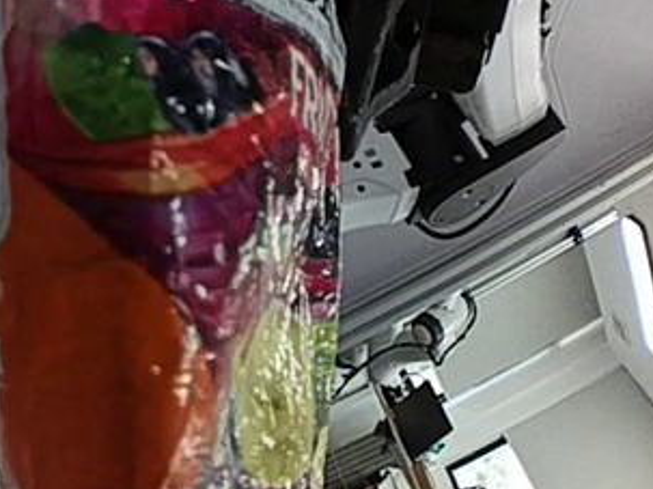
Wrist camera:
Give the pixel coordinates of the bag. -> (x=164, y=233)
